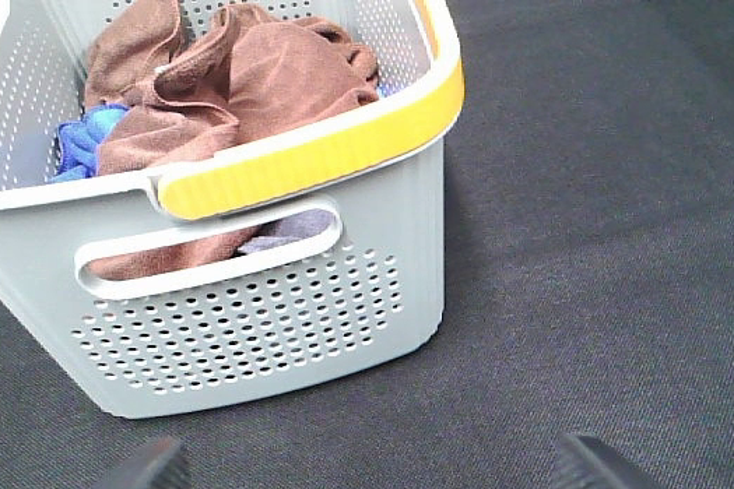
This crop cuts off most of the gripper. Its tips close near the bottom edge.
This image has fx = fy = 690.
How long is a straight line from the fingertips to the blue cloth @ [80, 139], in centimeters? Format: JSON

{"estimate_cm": 44.2}

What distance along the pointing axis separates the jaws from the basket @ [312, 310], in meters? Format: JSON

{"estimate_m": 0.244}

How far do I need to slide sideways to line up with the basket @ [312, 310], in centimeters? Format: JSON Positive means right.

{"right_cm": -2.6}

